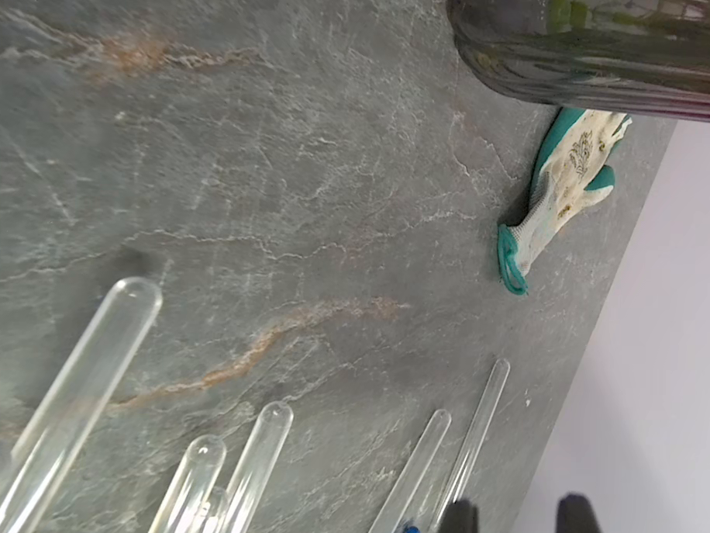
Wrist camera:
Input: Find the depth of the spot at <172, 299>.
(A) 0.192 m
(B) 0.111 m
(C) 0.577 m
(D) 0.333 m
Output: A
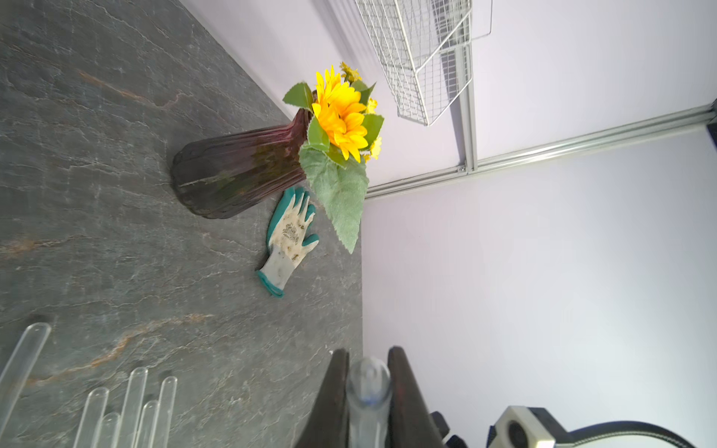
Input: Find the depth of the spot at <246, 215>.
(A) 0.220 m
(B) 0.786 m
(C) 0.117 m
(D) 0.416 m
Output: D
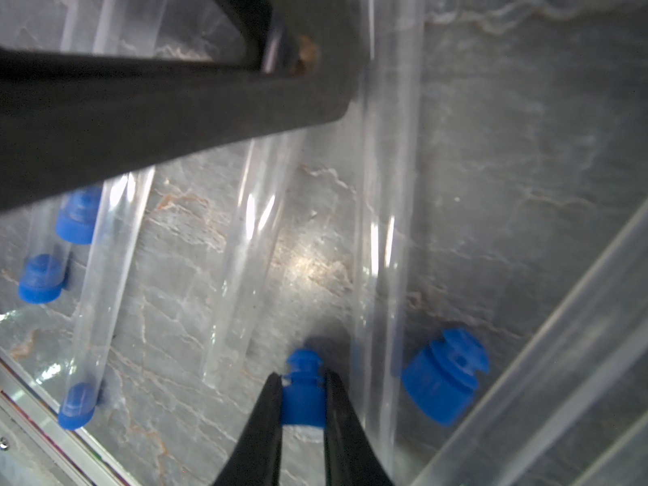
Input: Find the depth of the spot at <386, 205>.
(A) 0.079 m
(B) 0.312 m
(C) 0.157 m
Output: A
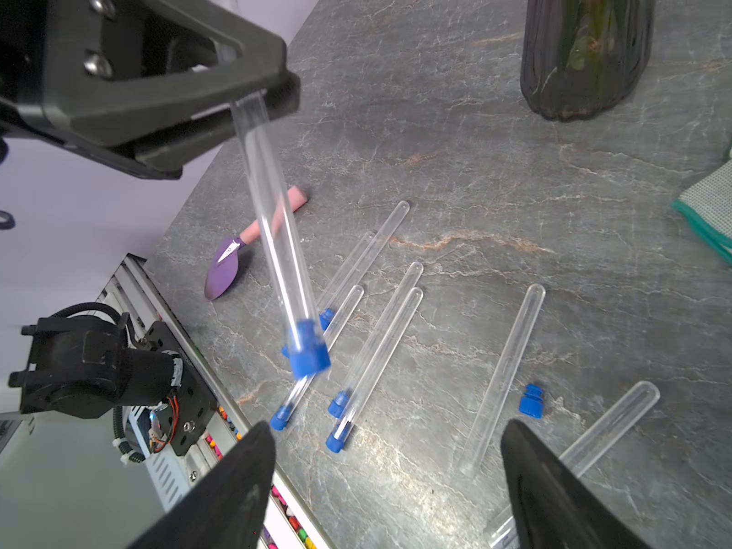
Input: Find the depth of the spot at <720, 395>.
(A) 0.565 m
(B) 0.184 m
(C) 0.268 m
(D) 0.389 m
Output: B
